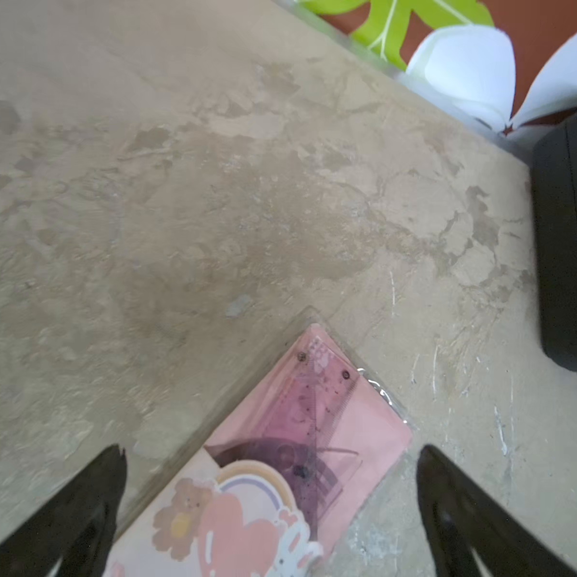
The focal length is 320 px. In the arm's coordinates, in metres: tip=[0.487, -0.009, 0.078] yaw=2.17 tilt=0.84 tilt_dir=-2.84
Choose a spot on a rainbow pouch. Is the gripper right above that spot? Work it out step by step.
Rainbow pouch: pixel (357, 450)
Spot straight below the gripper: (233, 442)
Offset right in the image ≈ 0.066 m
Offset up in the image ≈ -0.006 m
Image right, in the arm's axes = (cos(yaw), sin(yaw)) = (cos(2.17), sin(2.17)) = (-0.564, 0.826)
Image up, in the arm's axes = (-sin(yaw), cos(yaw)) = (-0.826, -0.564)
Move = offset right * image right + offset up * image up = 0.066 * (-0.564, 0.826) + (-0.006) * (-0.826, -0.564) = (-0.032, 0.058) m
New position = tip + move = (0.487, -0.009) + (-0.032, 0.058) = (0.455, 0.049) m
Length of the move = sqrt((-0.032)^2 + 0.058^2) = 0.066 m
Lined up (within 0.02 m)? 0.066 >= 0.02, so no
